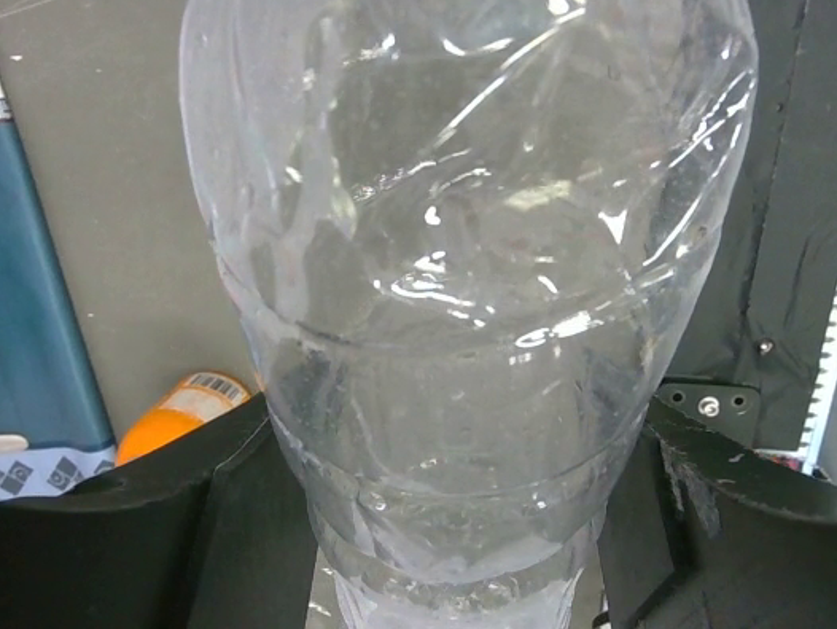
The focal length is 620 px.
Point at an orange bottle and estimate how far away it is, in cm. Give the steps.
Position in the image: (202, 395)
Edges: (123, 438), (235, 379)
Apparent span = √((235 - 123)² + (438 - 379)²) = 127 px
Real span ≈ 8.0 cm
Depth = focal length × real span / apparent span = 620 × 8.0 / 127 = 39.1 cm
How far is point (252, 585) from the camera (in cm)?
8.9
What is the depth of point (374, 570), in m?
0.104
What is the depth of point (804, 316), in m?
0.390
